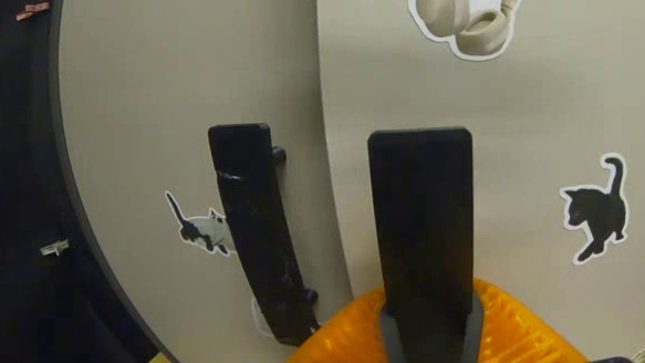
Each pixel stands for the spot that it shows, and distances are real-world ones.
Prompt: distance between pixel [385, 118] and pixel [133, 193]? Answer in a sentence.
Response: The straight-line distance between pixel [385, 118] and pixel [133, 193] is 9.0 inches.

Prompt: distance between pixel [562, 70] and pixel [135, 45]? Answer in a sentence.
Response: The straight-line distance between pixel [562, 70] and pixel [135, 45] is 10.0 inches.

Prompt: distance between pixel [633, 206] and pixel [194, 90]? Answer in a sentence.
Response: The straight-line distance between pixel [633, 206] and pixel [194, 90] is 9.6 inches.

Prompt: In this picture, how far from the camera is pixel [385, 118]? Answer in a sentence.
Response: Measured from the camera, pixel [385, 118] is 4.9 inches away.

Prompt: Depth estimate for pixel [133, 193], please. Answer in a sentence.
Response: Along the camera's viewing axis, pixel [133, 193] is 10.3 inches out.

